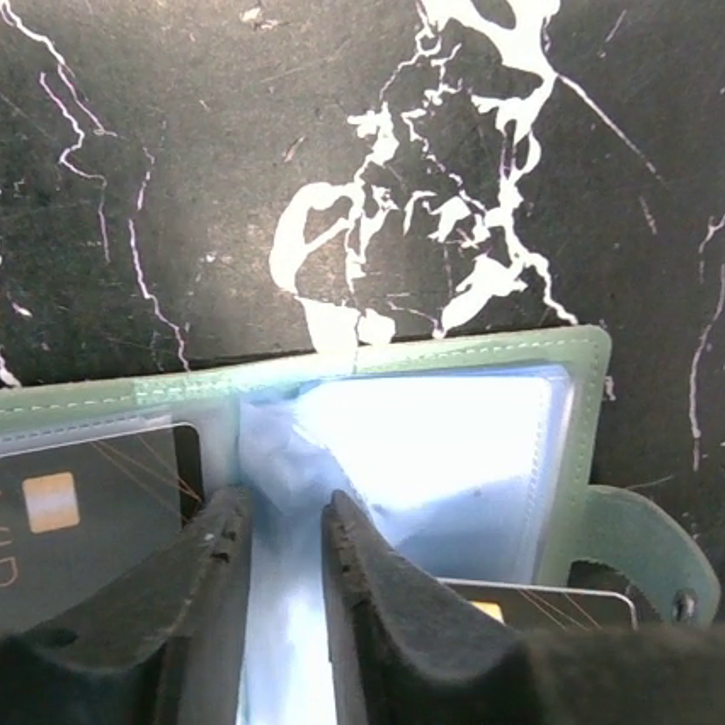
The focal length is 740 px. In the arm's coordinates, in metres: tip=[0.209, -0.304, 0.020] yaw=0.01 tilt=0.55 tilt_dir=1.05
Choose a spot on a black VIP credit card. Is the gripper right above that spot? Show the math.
Black VIP credit card: at (17, 528)
Going straight down, the gripper lands at: (280, 502)
Error right in the image ≈ -0.051 m
Error up in the image ≈ 0.001 m
Image right, in the arm's axes = (cos(yaw), sin(yaw)) = (cos(0.01), sin(0.01)) = (1.000, 0.010)
Image up, in the arm's axes = (-sin(yaw), cos(yaw)) = (-0.010, 1.000)
Move = error right × image right + error up × image up = -0.051 × (1.000, 0.010) + 0.001 × (-0.010, 1.000) = (-0.051, 0.000) m
Target = tip + move = (0.209, -0.304) + (-0.051, 0.000) = (0.158, -0.304) m
Length of the move = √((-0.051)² + 0.000²) = 0.051 m
Lined up (within 0.02 m)? 0.051 ≥ 0.02, so no
